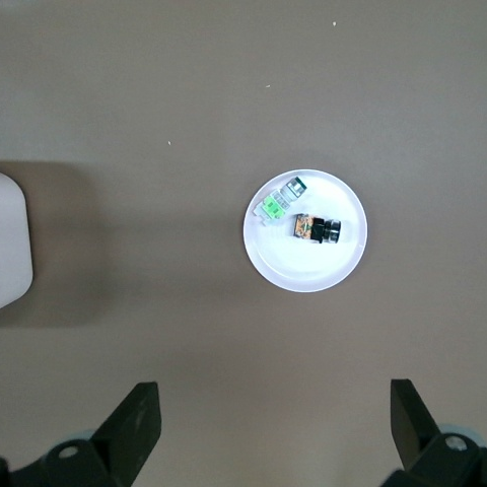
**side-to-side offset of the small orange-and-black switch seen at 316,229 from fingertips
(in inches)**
right 1.5

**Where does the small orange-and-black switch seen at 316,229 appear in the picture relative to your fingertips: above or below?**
above

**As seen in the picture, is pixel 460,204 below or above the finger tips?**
above

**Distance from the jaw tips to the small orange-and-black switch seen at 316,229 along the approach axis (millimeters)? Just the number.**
417

